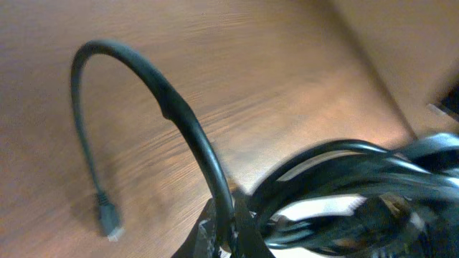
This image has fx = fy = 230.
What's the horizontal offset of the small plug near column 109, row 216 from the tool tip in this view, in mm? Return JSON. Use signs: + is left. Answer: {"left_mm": 123}
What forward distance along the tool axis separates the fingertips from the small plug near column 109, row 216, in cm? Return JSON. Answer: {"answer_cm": 10.3}
